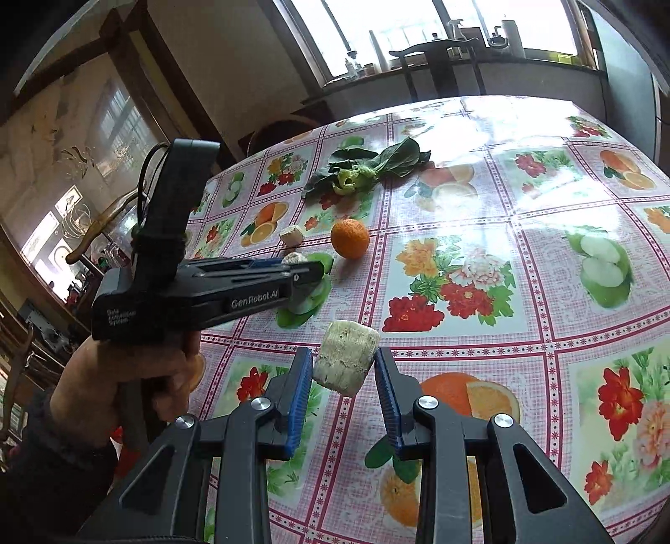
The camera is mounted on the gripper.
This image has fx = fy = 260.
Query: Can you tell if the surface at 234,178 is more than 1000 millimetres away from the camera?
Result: nope
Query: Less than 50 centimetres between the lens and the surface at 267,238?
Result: yep
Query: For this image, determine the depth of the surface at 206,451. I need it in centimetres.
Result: 6.2 centimetres
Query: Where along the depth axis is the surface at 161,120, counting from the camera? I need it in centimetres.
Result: 109.1 centimetres
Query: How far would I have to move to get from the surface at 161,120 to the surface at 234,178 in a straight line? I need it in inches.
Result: 56.2 inches
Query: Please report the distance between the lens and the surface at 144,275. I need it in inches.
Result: 4.0 inches
